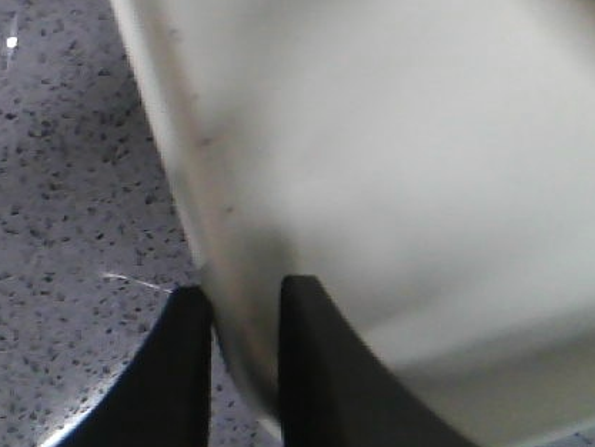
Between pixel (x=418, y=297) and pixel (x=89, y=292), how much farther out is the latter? About 1.4 inches further away.
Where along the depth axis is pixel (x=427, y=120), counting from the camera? It's roughly 5.8 inches from the lens.
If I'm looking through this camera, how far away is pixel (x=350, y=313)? Its depth is about 5.8 inches.
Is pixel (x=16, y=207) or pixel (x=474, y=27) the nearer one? It's pixel (x=474, y=27).
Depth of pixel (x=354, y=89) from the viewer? About 5.7 inches.
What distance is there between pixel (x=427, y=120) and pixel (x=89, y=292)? roughly 3.8 inches
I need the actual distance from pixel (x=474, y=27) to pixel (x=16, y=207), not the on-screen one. roughly 4.8 inches
